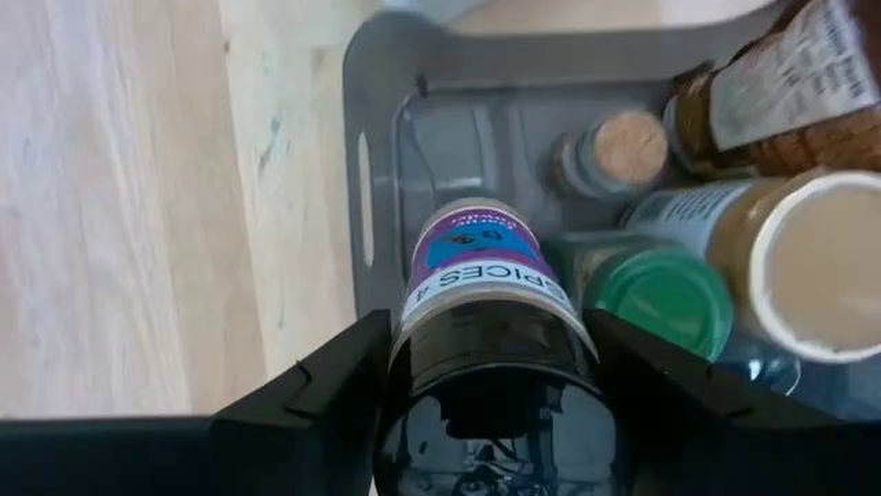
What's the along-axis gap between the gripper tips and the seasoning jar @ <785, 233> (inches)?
1.1 inches
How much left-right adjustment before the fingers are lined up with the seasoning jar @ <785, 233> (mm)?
right by 91 millimeters
